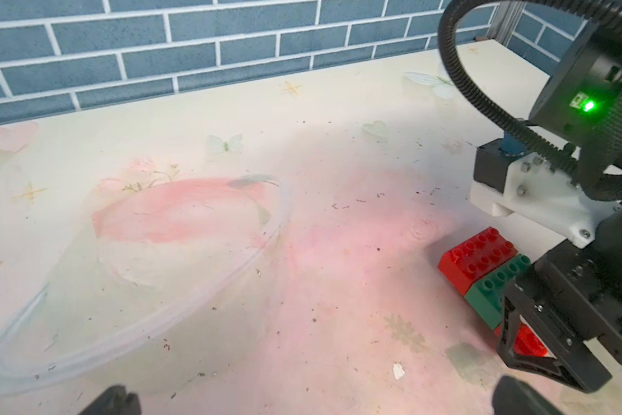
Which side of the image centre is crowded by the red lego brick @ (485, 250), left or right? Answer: right
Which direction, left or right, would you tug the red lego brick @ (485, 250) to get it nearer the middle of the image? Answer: left
